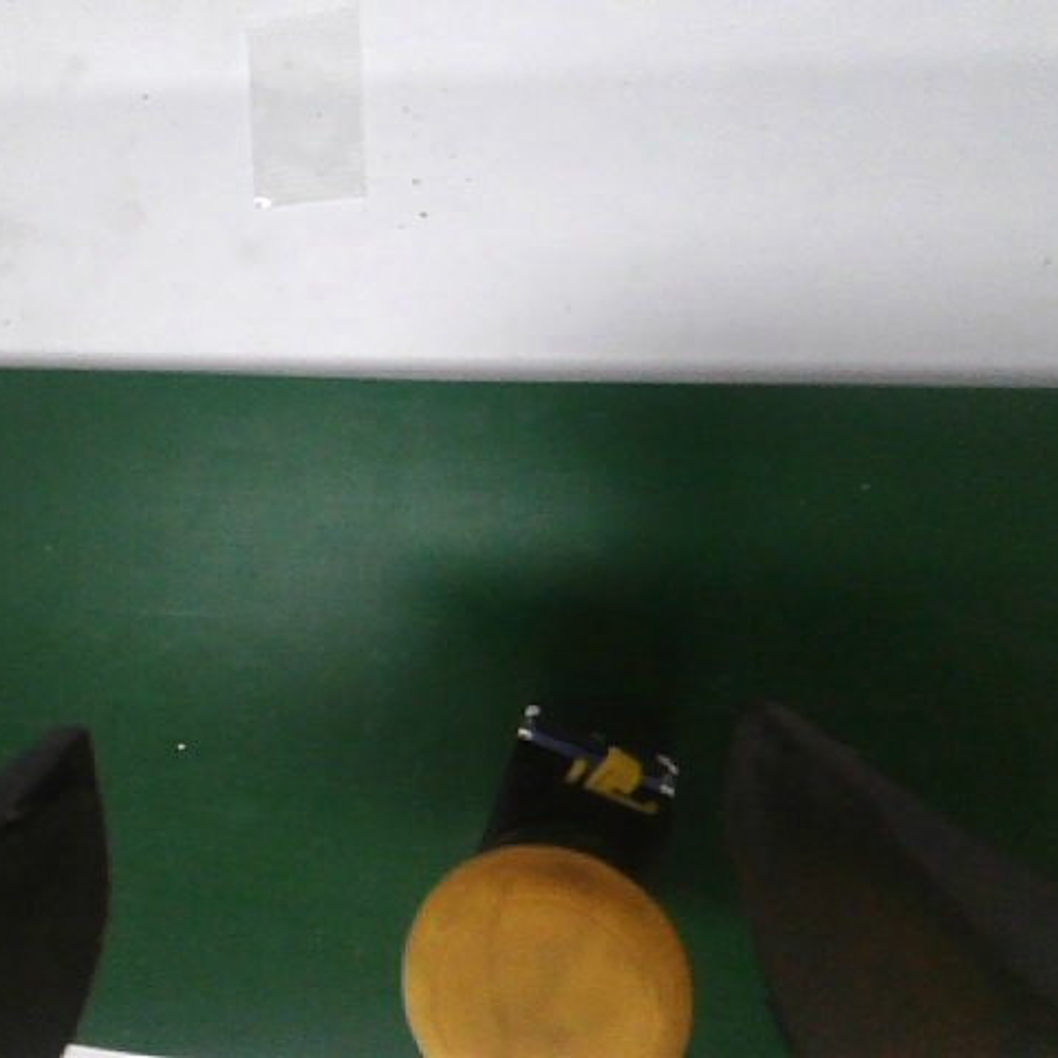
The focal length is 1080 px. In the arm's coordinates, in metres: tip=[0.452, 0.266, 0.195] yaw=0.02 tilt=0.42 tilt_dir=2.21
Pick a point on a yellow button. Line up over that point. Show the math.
Yellow button: pixel (541, 957)
Where the gripper would land: (558, 652)
Error right in the picture ~ 0.006 m
Error up in the picture ~ -0.029 m
Picture right, in the arm's axes = (cos(yaw), sin(yaw)) = (cos(0.02), sin(0.02)) = (1.000, 0.020)
Picture up, in the arm's axes = (-sin(yaw), cos(yaw)) = (-0.020, 1.000)
Move = error right * picture right + error up * picture up = 0.006 * (1.000, 0.020) + (-0.029) * (-0.020, 1.000) = (0.007, -0.029) m
Target = tip + move = (0.452, 0.266) + (0.007, -0.029) = (0.459, 0.237) m
Distance to move = sqrt(0.007**2 + (-0.029)**2) = 0.030 m
Already lined up (within 0.02 m)? 0.030 >= 0.02, so no
